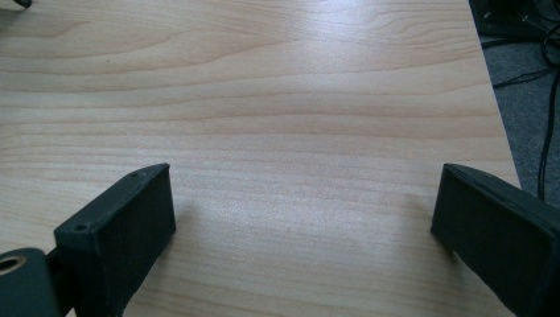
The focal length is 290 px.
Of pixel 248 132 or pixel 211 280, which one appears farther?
pixel 248 132

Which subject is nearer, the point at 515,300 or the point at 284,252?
the point at 515,300

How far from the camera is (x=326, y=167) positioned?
138 mm

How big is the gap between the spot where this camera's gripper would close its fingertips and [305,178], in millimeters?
24

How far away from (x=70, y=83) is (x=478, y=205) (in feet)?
0.67

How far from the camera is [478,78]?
15.9 cm

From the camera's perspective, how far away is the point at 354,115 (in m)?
0.15

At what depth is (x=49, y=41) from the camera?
18.3 centimetres

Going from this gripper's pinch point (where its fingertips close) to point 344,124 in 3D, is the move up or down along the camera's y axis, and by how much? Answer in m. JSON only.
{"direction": "up", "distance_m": 0.024}

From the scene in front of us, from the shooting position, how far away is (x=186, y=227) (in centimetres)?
12.7

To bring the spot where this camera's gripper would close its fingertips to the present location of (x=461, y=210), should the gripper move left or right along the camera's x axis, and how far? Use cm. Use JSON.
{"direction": "right", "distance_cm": 4.4}

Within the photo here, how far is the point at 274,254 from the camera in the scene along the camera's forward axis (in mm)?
121

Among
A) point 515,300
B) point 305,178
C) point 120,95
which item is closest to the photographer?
point 515,300

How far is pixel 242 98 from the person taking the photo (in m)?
0.16

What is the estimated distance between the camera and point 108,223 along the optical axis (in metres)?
0.06

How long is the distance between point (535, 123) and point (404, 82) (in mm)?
1091

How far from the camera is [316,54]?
170 millimetres

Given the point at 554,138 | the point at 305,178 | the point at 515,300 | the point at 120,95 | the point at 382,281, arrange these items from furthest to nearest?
the point at 554,138 → the point at 120,95 → the point at 305,178 → the point at 382,281 → the point at 515,300

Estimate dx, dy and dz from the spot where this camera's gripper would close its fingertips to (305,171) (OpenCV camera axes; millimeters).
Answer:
(4, 0, 25)

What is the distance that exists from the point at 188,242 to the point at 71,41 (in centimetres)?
15.6

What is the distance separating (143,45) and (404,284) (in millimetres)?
192

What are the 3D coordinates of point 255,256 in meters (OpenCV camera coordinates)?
(-0.010, 0.042, 0.121)

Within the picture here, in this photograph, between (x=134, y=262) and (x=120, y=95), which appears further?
(x=120, y=95)

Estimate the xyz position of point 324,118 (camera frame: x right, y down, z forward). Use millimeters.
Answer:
(23, -21, 150)

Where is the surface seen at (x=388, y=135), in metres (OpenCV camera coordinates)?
(0.055, -0.012, 0.145)

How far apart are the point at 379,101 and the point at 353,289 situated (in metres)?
0.10
